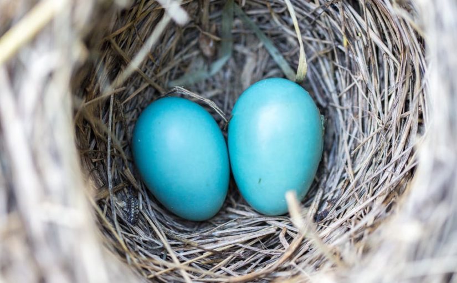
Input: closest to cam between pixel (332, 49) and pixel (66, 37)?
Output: pixel (66, 37)
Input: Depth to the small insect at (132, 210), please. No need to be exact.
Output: around 0.14m
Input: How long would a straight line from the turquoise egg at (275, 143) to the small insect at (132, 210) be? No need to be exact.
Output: around 0.03m
